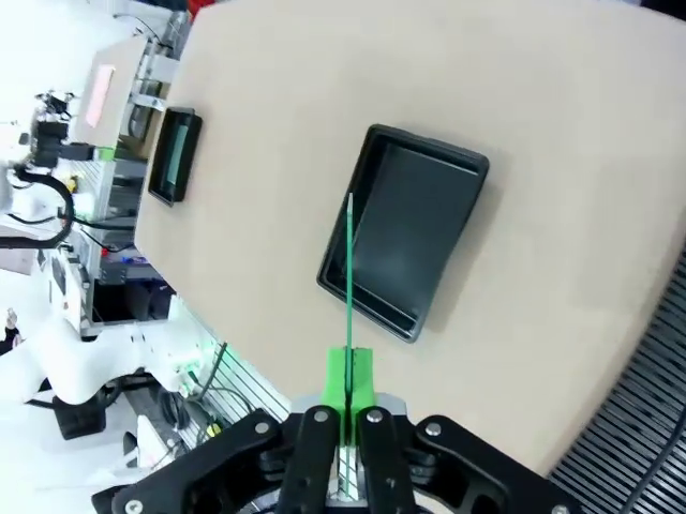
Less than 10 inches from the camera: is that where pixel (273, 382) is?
No.

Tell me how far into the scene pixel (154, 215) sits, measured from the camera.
77.6 centimeters.

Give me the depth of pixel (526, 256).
32.4 centimeters.

